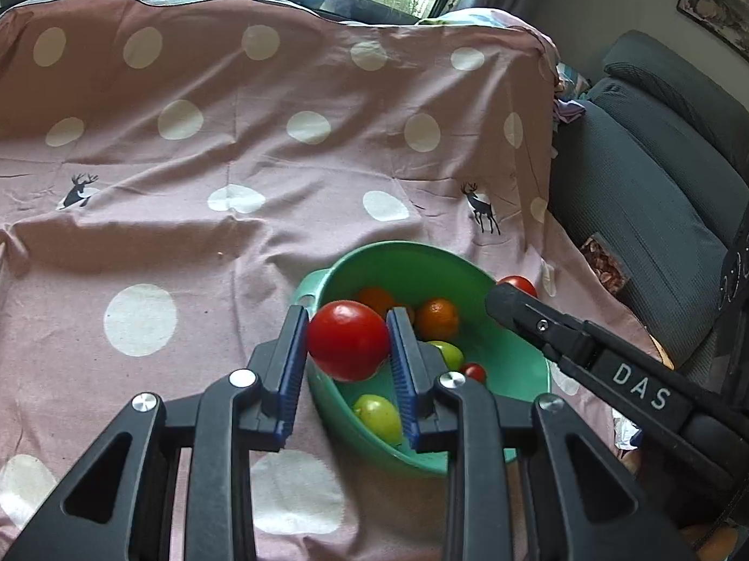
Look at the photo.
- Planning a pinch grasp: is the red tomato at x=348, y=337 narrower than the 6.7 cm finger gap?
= Yes.
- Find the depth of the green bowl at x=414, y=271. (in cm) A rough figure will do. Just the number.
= 30
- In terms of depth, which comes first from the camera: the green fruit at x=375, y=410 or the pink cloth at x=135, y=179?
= green fruit
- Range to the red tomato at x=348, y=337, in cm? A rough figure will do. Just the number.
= 10
